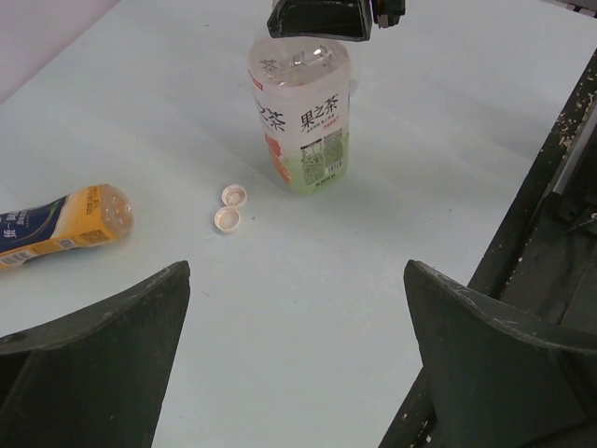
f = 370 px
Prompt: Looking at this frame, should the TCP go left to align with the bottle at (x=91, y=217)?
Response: yes

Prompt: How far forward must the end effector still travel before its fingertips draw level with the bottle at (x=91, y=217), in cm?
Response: about 18.2 centimetres

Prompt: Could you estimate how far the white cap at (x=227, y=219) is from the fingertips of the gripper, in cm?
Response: about 31.7 centimetres

